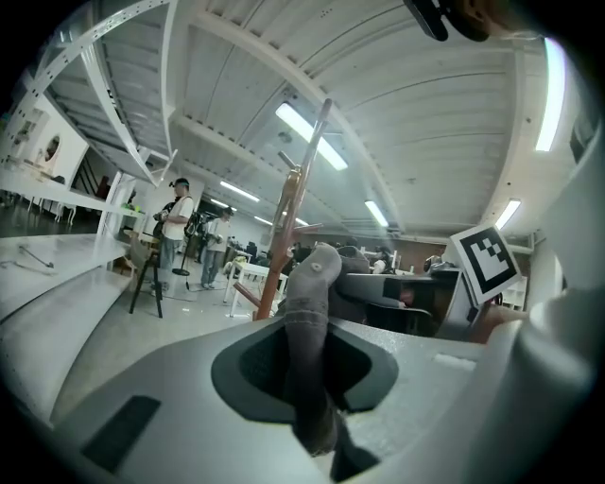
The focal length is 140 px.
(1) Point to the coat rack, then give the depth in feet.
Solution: [289, 227], 1.2ft
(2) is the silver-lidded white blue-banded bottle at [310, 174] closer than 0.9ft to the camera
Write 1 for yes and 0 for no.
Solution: I don't see any silver-lidded white blue-banded bottle in this image.
